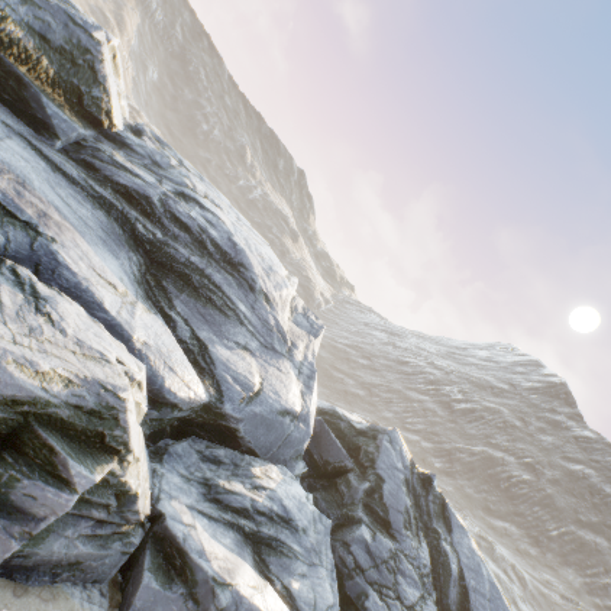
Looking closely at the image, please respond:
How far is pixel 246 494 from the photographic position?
13002mm

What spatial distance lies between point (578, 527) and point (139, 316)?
8893 centimetres

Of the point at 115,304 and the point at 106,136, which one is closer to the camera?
the point at 115,304

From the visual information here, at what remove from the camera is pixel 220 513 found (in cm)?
1209

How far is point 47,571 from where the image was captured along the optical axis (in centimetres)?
847

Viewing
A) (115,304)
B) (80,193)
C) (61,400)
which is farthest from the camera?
(80,193)

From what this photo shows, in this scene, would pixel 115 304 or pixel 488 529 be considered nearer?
pixel 115 304

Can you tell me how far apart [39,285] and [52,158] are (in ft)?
23.5

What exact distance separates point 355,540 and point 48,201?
14704 mm

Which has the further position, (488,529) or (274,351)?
(488,529)

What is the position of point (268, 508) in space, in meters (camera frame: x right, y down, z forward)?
(-1.08, 5.94, 13.15)

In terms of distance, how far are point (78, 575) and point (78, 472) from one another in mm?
3509

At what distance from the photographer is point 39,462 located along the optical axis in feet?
23.2

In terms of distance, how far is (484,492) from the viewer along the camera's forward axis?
7668 cm

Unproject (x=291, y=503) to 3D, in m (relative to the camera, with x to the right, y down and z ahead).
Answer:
(-0.44, 6.26, 14.28)

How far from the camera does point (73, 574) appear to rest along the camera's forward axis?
899 cm

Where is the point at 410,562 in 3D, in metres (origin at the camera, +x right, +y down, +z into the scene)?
(4.04, 9.94, 17.32)

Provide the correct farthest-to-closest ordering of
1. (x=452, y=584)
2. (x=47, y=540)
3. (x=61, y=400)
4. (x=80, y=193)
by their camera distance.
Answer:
1. (x=452, y=584)
2. (x=80, y=193)
3. (x=47, y=540)
4. (x=61, y=400)

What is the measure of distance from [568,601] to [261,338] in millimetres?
68484

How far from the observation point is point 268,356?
17.2 m

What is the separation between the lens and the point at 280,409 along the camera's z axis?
607 inches

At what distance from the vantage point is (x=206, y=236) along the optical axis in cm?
1754

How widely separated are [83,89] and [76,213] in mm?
6596
